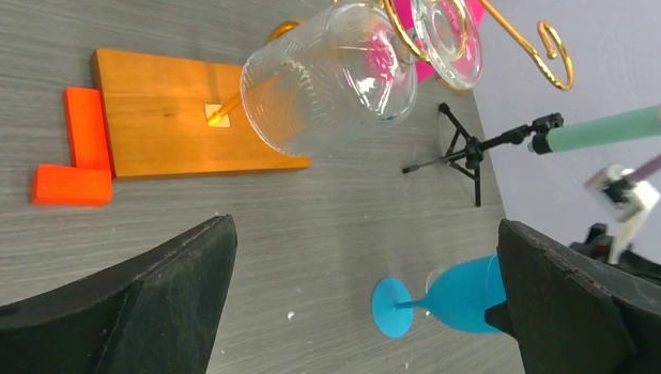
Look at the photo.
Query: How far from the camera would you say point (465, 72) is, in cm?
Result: Roughly 19.9 centimeters.
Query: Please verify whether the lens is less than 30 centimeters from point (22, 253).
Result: no
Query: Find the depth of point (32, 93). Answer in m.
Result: I'd estimate 0.399 meters.
